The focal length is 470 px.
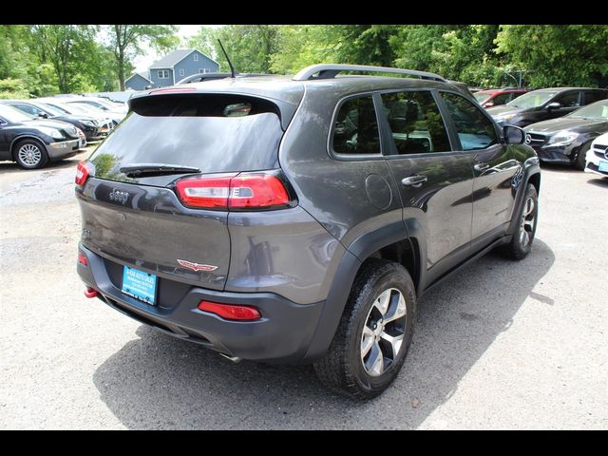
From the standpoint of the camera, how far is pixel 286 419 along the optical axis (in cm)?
246

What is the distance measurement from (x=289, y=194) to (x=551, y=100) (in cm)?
1286

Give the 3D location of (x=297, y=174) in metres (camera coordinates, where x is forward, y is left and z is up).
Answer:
(2.14, 0.03, 0.25)

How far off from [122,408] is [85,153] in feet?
43.6

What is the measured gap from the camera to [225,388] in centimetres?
271

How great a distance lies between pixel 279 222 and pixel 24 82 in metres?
39.2

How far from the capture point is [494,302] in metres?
3.78

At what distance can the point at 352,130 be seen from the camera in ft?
8.33

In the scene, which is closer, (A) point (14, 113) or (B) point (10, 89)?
(A) point (14, 113)

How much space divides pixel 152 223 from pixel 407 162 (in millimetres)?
1488

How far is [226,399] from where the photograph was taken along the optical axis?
8.57 ft

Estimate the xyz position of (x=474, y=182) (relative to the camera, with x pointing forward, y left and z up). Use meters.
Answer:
(3.45, -1.26, 0.33)

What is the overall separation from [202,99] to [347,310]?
1313 mm

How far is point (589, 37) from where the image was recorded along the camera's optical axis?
15.1m

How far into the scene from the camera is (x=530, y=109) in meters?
12.4

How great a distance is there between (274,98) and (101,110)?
20.0 metres

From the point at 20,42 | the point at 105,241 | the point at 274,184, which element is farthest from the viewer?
the point at 20,42

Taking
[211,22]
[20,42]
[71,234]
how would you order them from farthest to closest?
[20,42] > [71,234] > [211,22]

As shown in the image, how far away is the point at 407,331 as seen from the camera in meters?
2.77

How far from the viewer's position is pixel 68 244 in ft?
17.2

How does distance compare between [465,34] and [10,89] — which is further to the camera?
[10,89]

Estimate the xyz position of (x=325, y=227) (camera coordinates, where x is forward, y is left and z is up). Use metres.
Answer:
(2.18, -0.10, 0.00)

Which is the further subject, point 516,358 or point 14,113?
point 14,113
